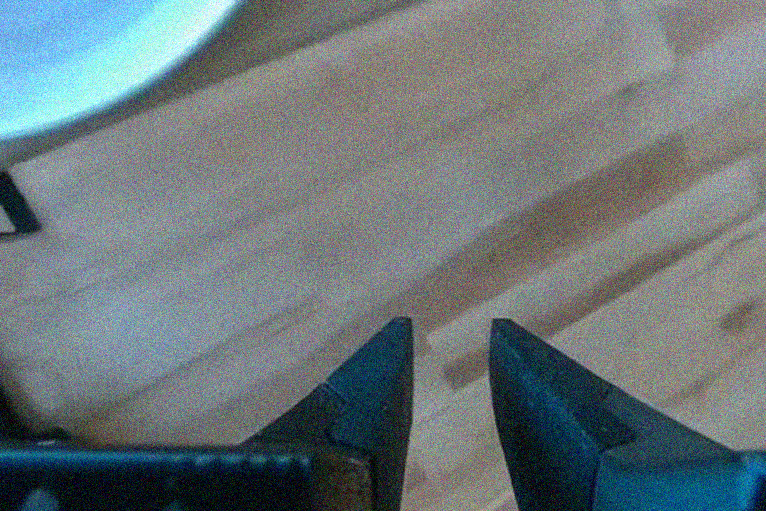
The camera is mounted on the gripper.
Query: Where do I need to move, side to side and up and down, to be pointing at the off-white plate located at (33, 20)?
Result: 12.1 centimetres left / 6.7 centimetres up.
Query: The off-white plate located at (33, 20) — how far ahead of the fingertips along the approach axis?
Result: 7.0 centimetres.
